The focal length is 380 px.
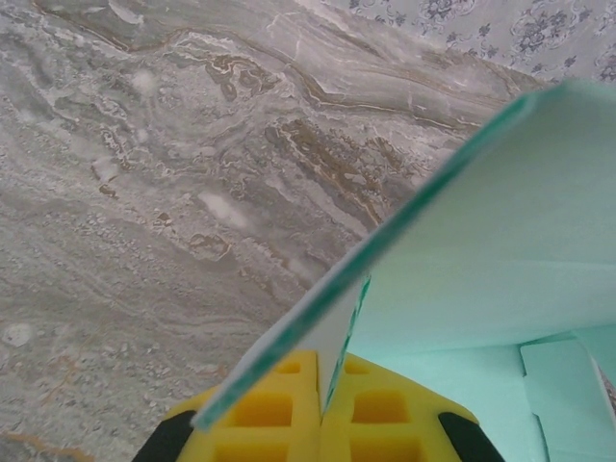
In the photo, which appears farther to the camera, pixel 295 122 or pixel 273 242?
pixel 295 122

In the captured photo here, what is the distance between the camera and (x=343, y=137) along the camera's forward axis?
0.936 feet

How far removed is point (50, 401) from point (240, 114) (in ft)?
0.650

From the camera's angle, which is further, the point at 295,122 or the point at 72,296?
the point at 295,122

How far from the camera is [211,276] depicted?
0.205m

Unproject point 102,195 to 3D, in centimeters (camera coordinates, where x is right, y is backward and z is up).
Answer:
(-11.7, -20.8, 2.0)

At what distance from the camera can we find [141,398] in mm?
169

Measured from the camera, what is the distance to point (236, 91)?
10.84 inches

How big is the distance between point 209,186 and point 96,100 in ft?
0.301

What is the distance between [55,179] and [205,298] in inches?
4.18

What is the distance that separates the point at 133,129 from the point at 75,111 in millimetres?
35

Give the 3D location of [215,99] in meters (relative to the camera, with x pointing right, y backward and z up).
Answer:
(-0.069, -0.266, 0.093)

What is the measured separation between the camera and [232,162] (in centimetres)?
24.5

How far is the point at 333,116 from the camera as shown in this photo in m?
0.293

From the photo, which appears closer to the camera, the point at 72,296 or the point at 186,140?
the point at 72,296

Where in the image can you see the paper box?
[500,241]

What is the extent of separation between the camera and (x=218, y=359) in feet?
0.612

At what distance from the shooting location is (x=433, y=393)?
0.069 metres
